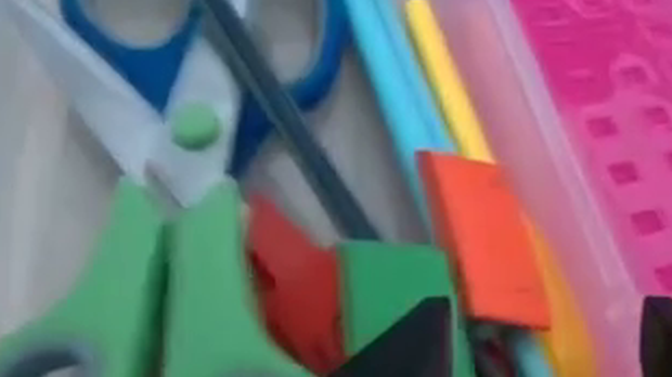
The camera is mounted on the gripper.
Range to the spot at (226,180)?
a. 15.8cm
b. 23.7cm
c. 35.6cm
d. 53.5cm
a.
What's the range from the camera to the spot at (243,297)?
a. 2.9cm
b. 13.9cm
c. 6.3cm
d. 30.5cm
b.
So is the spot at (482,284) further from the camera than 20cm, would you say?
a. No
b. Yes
a.
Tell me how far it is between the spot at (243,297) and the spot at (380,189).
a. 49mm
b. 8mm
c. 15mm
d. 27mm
a.
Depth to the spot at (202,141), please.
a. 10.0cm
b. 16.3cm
b.
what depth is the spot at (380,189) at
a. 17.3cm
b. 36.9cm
a.
